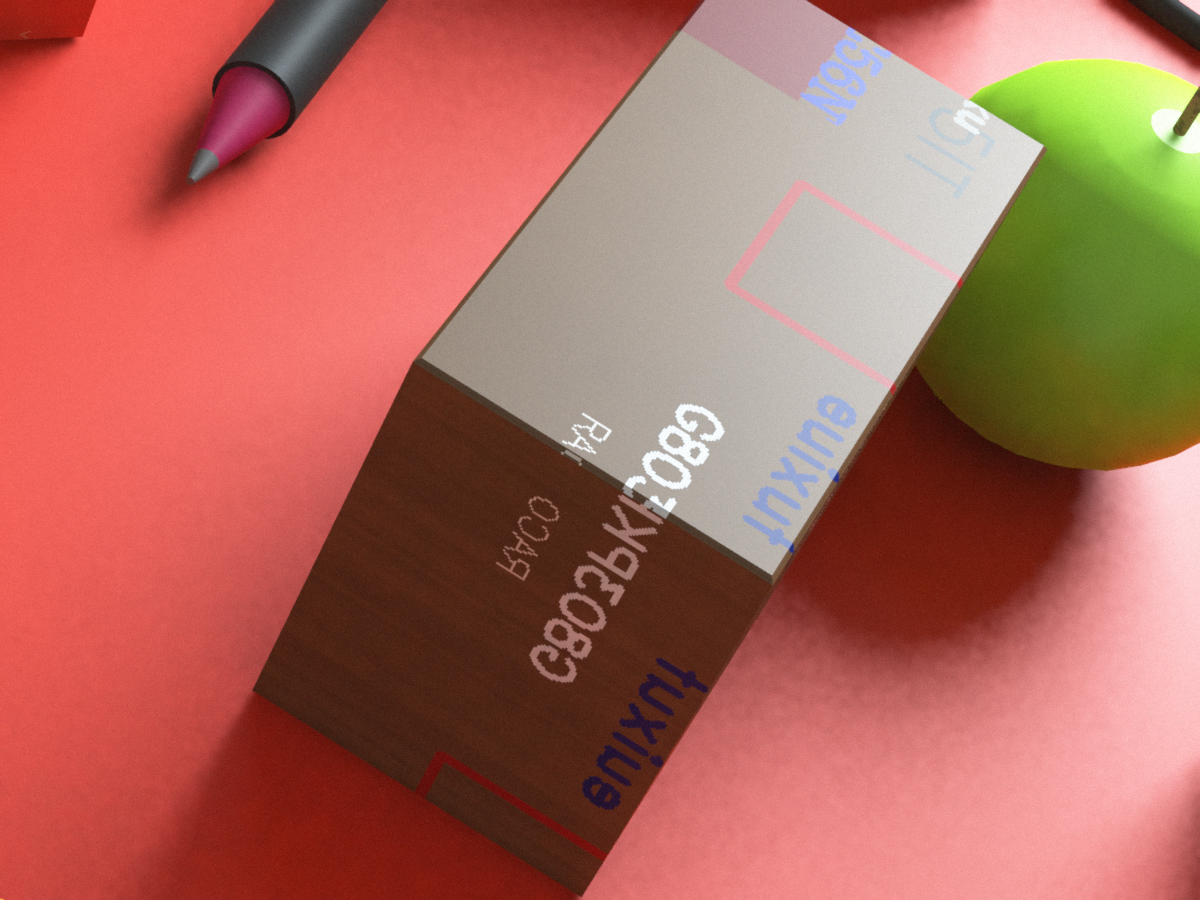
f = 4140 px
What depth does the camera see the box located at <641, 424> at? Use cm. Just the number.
58.6

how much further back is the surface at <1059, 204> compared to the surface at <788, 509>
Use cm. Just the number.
10.2

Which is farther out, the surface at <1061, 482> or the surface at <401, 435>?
surface at <1061, 482>

